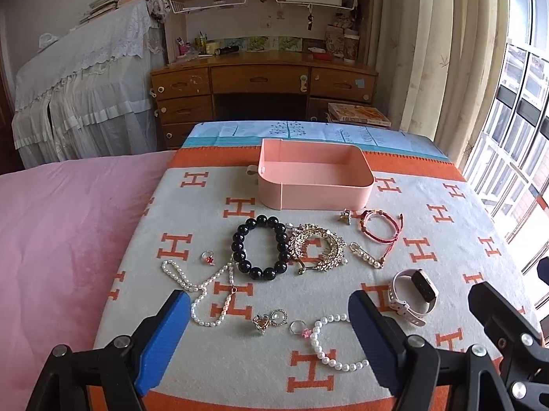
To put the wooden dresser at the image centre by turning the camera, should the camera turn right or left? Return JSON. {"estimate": "left"}
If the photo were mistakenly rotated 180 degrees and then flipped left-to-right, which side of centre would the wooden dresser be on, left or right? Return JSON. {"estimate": "left"}
